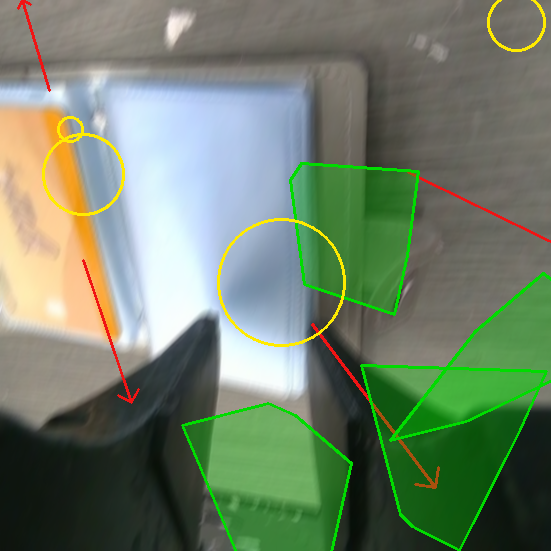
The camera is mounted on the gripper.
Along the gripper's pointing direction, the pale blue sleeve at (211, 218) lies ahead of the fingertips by 2.0 centimeters.
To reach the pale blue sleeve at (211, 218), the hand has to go left.
